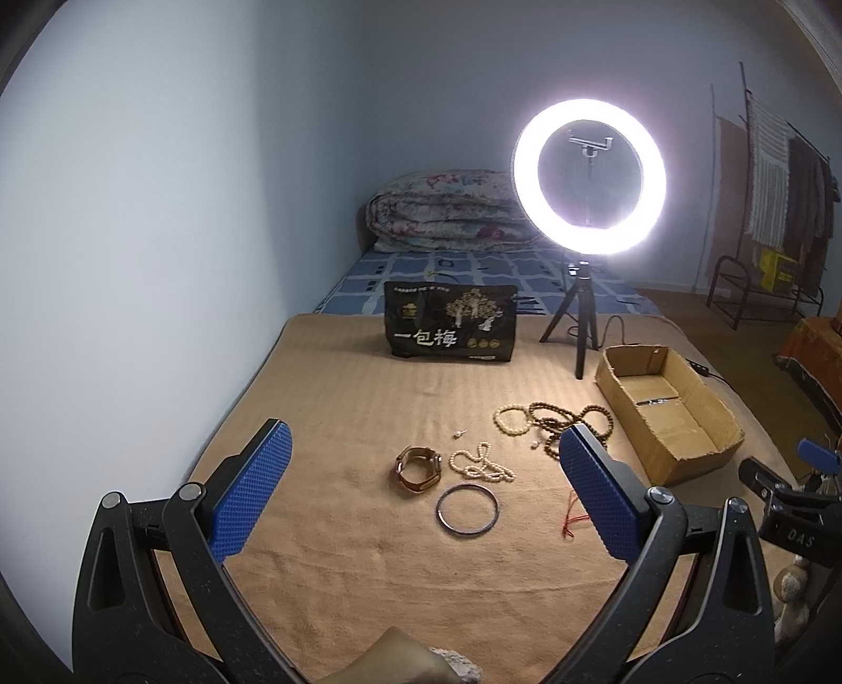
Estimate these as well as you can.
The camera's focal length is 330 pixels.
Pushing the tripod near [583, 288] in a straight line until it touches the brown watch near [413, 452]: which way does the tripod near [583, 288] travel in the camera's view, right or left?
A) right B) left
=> B
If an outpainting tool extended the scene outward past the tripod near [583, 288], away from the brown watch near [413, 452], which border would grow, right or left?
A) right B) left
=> A
